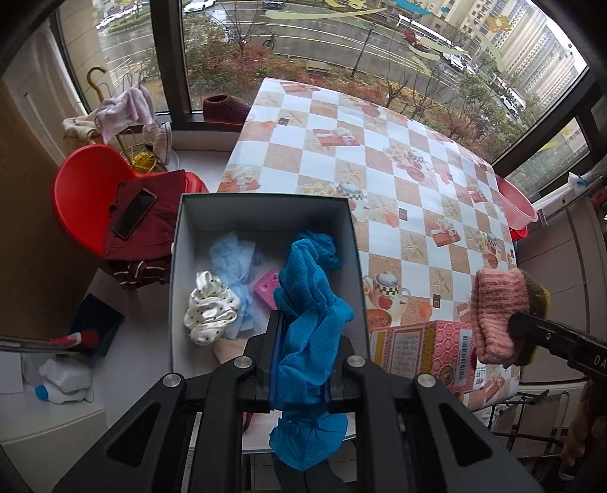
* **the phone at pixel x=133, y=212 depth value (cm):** 55.2
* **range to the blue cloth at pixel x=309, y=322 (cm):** 9.3
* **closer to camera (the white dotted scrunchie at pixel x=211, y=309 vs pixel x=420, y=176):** white dotted scrunchie at pixel x=211, y=309
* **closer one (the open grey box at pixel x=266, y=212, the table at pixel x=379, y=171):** open grey box
